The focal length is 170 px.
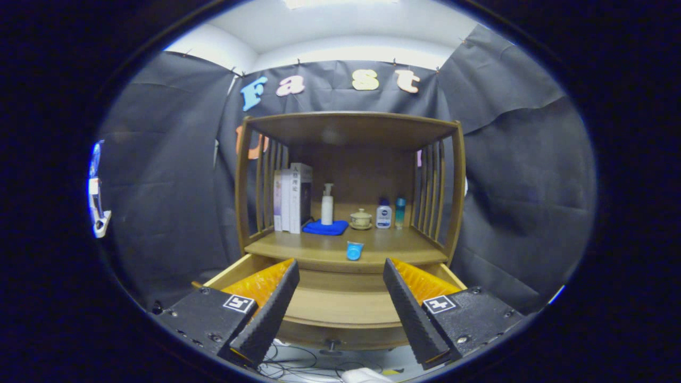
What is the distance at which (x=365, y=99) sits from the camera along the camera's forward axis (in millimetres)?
1018

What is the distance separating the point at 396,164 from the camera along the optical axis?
67.3 cm

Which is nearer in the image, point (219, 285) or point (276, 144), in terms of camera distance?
point (219, 285)

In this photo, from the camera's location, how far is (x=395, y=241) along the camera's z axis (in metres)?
0.508

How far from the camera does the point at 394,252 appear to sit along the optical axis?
418mm

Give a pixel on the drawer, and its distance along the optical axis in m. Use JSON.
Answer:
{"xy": [340, 308], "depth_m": 0.306}

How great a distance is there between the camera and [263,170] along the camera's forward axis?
0.506 metres

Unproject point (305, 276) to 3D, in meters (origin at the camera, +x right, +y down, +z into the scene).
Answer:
(-0.119, 0.279, 0.444)

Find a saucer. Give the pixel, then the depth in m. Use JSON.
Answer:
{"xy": [360, 228], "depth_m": 0.629}

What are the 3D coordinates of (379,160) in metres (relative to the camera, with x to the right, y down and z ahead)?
(0.137, -0.156, 0.677)

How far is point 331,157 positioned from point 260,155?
11.89 inches

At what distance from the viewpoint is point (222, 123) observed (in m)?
0.953

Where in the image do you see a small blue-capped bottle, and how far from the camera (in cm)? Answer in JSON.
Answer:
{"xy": [383, 214], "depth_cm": 65.8}

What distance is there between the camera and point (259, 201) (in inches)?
18.14

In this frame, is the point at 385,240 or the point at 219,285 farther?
the point at 385,240

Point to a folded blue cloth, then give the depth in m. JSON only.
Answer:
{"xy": [325, 227], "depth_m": 0.591}

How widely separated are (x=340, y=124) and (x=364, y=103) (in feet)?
2.619

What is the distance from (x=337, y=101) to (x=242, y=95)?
827 mm

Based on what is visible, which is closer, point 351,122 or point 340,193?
point 351,122

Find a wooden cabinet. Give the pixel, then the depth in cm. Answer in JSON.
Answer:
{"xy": [457, 181], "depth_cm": 34.0}

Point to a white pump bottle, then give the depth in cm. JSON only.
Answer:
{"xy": [326, 204], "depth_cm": 65.9}

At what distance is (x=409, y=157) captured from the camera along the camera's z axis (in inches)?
26.22

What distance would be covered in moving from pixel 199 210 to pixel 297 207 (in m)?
0.907
